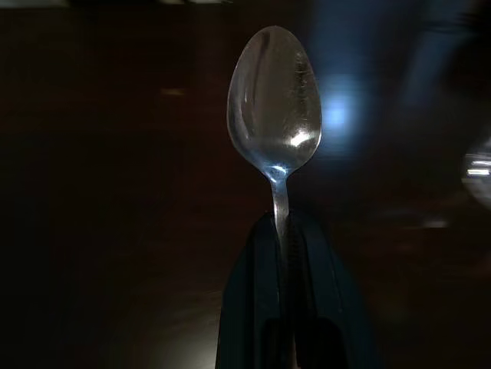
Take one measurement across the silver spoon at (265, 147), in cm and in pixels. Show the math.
Physical size ≈ 3.2 cm
Endpoints: (235, 147), (317, 147)
Size in pixels = 317 - 235 = 82 px
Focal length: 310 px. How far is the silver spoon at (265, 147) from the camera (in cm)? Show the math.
Depth = focal length · physical size / size in pixels = 310 · 3.2 / 82 = 12.1 cm
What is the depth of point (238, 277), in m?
0.077
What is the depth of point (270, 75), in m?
0.120
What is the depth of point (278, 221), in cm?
10.4
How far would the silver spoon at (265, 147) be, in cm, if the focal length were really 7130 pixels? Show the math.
Depth = focal length · physical size / size in pixels = 7130 · 3.2 / 82 = 278.2 cm
